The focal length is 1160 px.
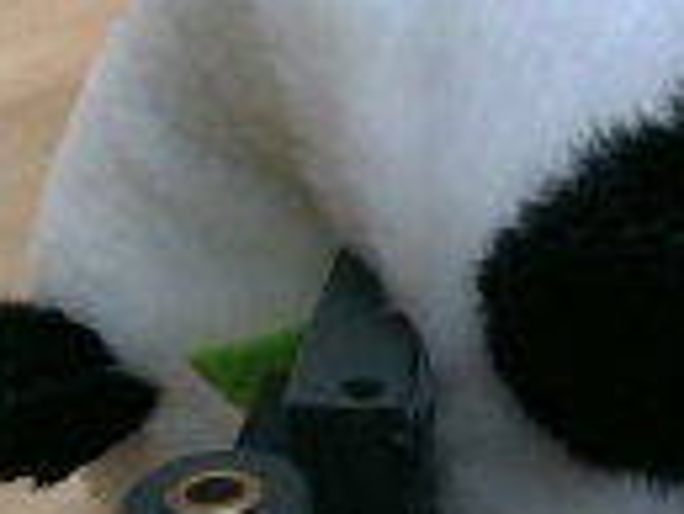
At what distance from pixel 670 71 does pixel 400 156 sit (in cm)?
2.5

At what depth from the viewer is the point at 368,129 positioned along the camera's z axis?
10.0 cm

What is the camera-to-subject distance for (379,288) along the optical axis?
93 mm

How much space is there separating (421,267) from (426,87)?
0.02 metres

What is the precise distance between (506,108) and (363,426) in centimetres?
2.8

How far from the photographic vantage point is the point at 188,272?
12.3 centimetres

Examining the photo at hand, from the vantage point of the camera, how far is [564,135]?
0.290 ft

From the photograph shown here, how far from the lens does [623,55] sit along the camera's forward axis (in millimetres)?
86

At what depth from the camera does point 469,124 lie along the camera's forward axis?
0.307 ft

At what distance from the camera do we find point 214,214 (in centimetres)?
11.6

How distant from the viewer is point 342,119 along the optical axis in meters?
0.10

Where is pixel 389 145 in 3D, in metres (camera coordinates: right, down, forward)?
(0.004, -0.009, 0.099)

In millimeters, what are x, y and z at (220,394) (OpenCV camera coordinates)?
(-13, 15, 130)

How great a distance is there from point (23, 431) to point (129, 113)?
0.131ft

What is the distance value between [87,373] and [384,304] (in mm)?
53

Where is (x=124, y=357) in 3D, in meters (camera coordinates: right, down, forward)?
(-0.024, 0.012, 0.135)

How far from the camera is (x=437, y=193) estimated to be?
3.81 inches
